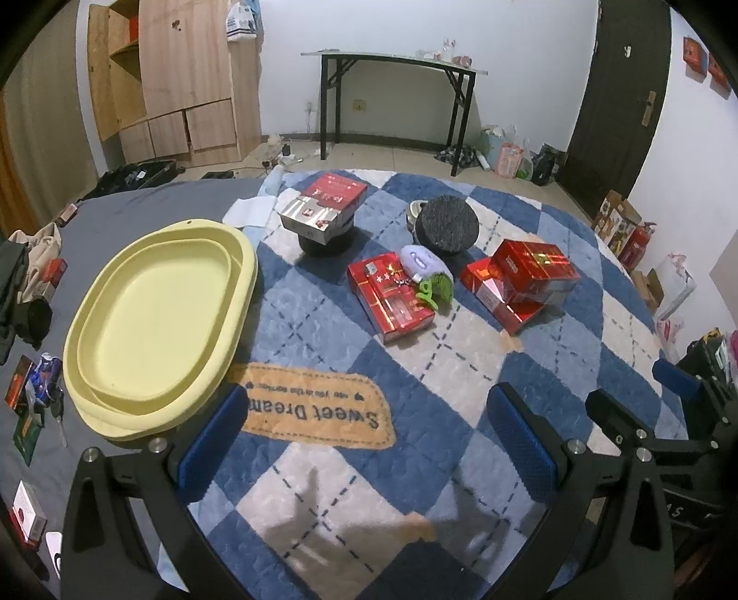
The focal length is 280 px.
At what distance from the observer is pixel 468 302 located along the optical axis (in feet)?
1.000

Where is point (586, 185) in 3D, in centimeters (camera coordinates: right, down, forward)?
(163.6, -85.9, 150.0)

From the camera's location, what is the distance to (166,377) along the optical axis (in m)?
0.229

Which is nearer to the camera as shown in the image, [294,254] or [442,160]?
[294,254]

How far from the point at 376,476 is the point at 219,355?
0.162 metres

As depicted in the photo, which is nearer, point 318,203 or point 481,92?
point 318,203

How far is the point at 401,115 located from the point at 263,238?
1.895 m

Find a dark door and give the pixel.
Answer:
(618,101)

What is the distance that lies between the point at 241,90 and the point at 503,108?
1.830 metres

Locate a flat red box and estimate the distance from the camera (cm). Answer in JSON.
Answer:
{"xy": [390, 295], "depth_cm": 27.6}

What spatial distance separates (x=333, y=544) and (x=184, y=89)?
2.138 metres

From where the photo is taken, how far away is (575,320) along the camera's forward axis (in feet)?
0.989

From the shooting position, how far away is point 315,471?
194 mm

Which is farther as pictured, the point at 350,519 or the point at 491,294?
the point at 491,294

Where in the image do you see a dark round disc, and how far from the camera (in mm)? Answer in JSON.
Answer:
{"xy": [445, 224], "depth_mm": 291}

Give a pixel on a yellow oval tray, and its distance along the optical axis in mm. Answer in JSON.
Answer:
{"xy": [152, 314], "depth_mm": 273}

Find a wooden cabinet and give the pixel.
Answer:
(184,83)

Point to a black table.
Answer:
[384,56]

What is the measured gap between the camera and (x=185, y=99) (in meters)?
1.192

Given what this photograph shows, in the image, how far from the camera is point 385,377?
0.249 m

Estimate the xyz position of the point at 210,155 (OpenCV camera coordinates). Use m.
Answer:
(-1.059, -0.999, 1.541)

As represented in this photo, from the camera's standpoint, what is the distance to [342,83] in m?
1.541

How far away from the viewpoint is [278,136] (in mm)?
1794
